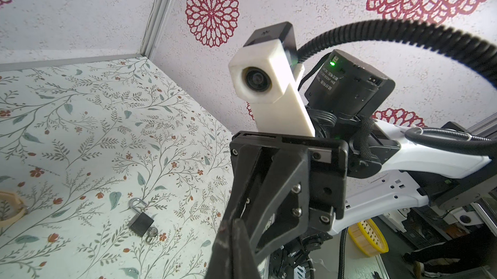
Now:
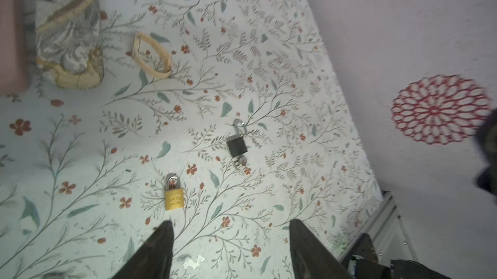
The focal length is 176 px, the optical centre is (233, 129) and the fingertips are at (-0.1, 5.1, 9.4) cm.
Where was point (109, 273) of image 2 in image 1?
out of view
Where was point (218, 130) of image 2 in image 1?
[114, 224]
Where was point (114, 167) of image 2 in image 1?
out of view
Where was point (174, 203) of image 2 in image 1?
out of view
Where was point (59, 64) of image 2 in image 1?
out of view
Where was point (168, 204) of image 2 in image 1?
out of view
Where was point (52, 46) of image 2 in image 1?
out of view
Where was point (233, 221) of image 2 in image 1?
out of view
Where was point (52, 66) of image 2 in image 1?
out of view
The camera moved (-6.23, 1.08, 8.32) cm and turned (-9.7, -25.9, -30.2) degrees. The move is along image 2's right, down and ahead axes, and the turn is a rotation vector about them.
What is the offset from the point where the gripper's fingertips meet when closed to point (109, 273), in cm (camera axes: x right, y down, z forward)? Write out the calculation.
Match in image 1: out of view, so can't triangulate
Depth by eye: about 20.1 cm
Right of the camera: about -14.1 cm
Down from the camera: about 15.5 cm
From the fingertips = (right, down, depth) - fingertips = (-14.1, 15.5, 20.1) - (-0.1, 5.1, 9.4) = (-14.0, 10.4, 10.7) cm
Between the fingers? no
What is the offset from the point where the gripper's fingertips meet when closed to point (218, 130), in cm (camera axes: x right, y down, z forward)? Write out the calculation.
Match in image 1: (114, 224)
Lens distortion: small, but non-square pixels can throw off triangulation
Depth by eye: about 31.5 cm
Right of the camera = (x - centre x) * depth / focal length = (218 - 233) * 31.5 / 176 = -2.7 cm
Down from the camera = (y - centre y) * depth / focal length = (130 - 129) * 31.5 / 176 = 0.2 cm
From the fingertips = (right, down, depth) - fingertips = (-2.7, 0.2, 31.5) - (-0.1, 5.1, 9.4) = (-2.6, -4.9, 22.1) cm
Between the fingers? no
